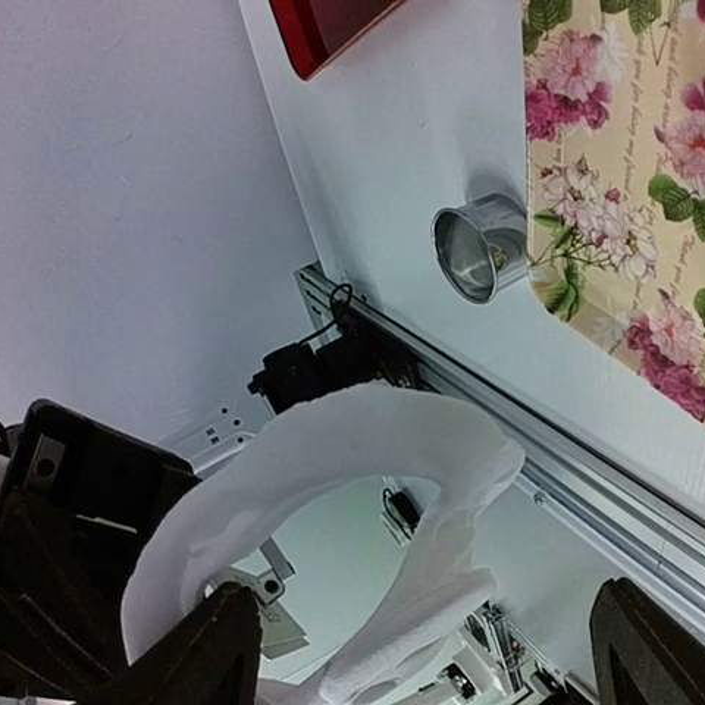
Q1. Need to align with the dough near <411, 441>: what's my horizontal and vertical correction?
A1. Left by 6 mm, up by 24 mm.

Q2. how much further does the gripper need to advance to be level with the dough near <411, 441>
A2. 25 mm.

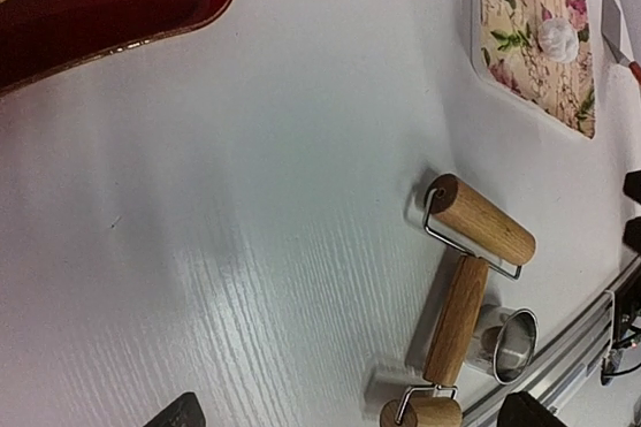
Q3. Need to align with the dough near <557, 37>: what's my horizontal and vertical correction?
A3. Right by 183 mm, up by 107 mm.

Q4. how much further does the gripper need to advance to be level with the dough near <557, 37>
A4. 286 mm.

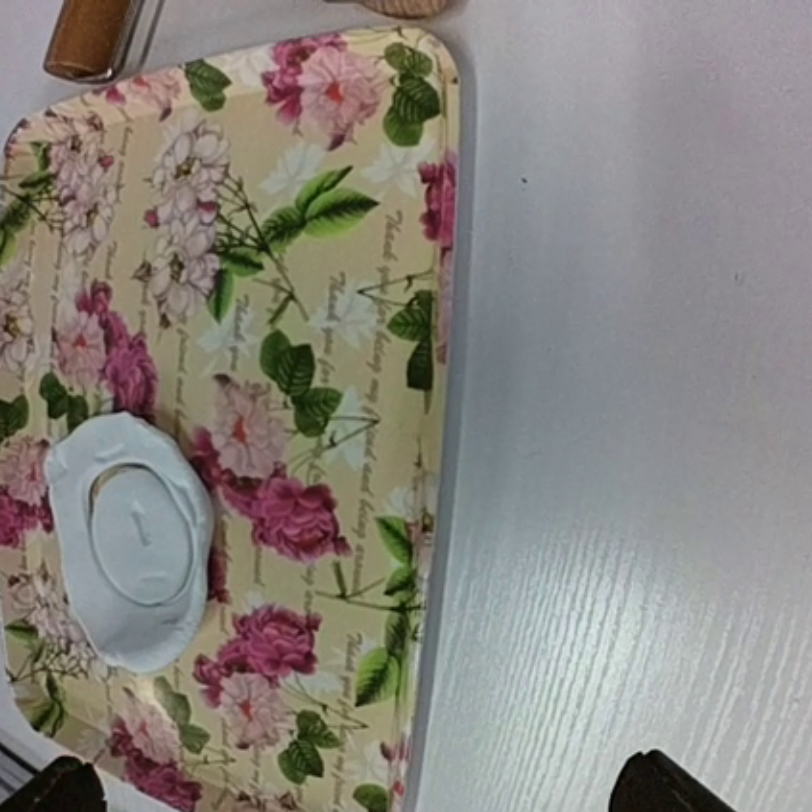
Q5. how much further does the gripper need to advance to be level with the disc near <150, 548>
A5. 137 mm.

